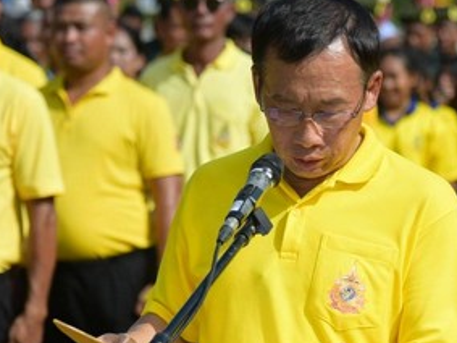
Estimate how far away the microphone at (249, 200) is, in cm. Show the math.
Edge pixels: (280, 160), (216, 238)
Actual size across the view ≈ 21.4 cm
Size in pixels = √((280 − 216)² + (238 − 160)²) = 101 px
Focal length ≈ 2990 px
Distance = focal length × actual size / size in pixels = 2990 × 21.4 / 101 = 633.5 cm
